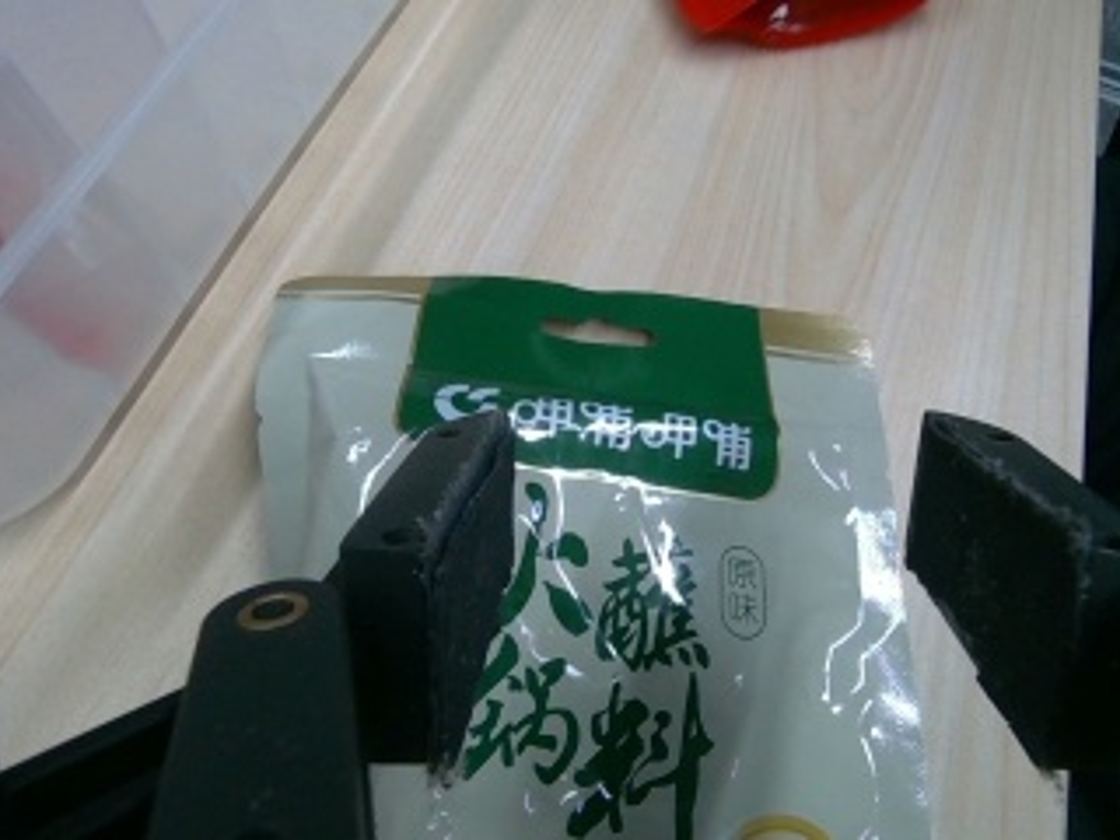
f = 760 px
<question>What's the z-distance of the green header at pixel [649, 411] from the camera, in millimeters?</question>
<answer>Approx. 150 mm.</answer>
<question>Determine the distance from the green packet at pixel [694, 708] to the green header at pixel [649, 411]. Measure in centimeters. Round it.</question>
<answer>Approx. 6 cm.</answer>
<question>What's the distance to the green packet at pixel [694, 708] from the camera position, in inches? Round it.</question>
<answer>Approx. 5 in.</answer>
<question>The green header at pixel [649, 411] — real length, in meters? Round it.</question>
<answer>Approx. 0.07 m.</answer>
